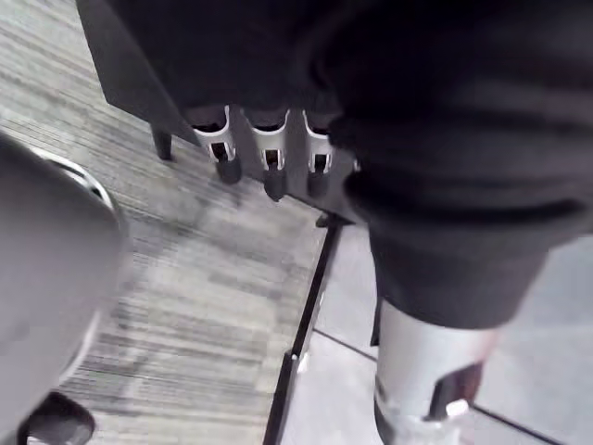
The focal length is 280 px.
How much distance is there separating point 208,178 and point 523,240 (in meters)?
0.60

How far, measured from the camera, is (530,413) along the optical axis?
273 mm

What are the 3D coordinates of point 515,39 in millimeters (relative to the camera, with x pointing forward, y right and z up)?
(32, 24, 22)

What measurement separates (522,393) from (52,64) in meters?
0.82

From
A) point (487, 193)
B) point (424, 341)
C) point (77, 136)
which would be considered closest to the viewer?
point (487, 193)

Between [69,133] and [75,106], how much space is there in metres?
0.05

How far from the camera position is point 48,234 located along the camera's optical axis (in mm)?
88

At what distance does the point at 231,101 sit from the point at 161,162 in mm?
552

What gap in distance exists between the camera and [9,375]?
0.10 metres

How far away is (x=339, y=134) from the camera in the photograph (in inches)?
2.06

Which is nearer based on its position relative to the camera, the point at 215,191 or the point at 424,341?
the point at 424,341

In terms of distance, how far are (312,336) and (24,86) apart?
713 mm

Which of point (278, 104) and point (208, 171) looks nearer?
point (278, 104)

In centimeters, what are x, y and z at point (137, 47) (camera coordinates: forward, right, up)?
(5.8, -3.5, 3.9)

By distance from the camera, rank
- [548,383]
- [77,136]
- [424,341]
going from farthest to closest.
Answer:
1. [77,136]
2. [548,383]
3. [424,341]

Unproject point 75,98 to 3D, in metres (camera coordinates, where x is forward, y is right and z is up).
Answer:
(0.486, -0.402, 0.233)

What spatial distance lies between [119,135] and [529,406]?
703mm

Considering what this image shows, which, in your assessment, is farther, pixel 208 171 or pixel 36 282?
pixel 208 171

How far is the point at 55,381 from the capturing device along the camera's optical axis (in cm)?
12.6

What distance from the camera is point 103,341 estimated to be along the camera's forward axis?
50.0cm

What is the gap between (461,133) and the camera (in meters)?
0.04

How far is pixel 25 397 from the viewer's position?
0.356 ft

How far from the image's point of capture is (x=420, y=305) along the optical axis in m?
0.06
